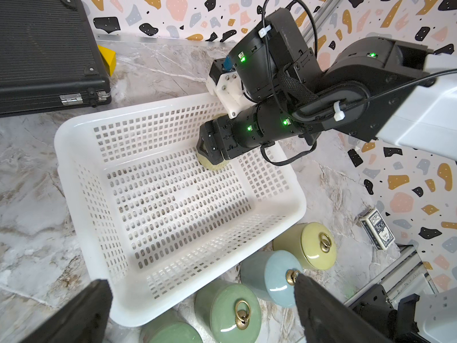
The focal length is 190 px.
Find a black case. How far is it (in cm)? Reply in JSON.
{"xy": [16, 57], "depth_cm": 30.8}
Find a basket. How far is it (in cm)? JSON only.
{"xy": [170, 220], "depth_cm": 36.6}
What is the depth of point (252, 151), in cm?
40.0
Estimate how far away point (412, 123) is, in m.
0.152
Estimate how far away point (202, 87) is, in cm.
49.5
